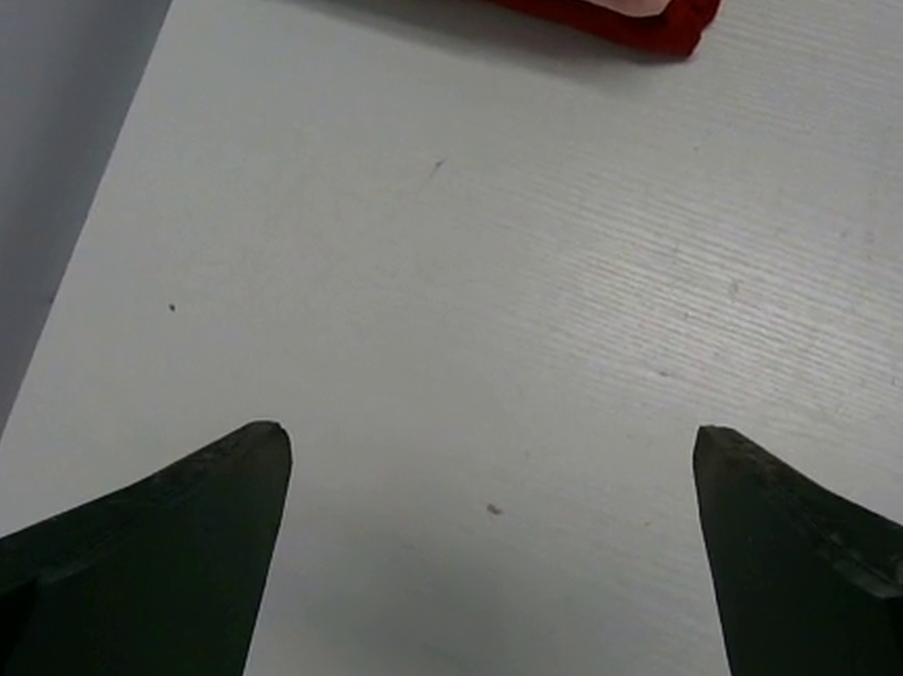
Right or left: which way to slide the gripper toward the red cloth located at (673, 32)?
Right

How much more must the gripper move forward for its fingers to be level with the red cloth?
Roughly 27.2cm

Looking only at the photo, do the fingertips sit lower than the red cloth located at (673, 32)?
Yes

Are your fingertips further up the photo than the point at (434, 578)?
Yes

